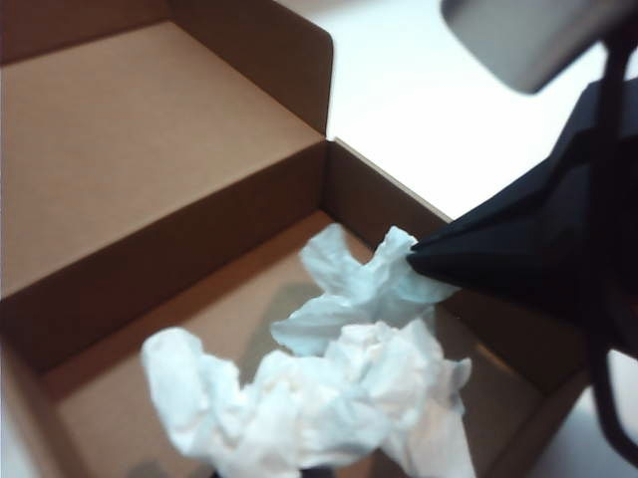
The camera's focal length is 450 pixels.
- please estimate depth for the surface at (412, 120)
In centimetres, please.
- Roughly 40.7 cm.
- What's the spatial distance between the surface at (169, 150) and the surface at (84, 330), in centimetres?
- Roughly 10.7 cm.
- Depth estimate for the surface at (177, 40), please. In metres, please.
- Roughly 0.340 m.
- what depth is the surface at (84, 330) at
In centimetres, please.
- Roughly 23.0 cm.
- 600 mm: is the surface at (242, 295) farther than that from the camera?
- No.
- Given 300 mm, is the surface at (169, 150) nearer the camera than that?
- Yes.
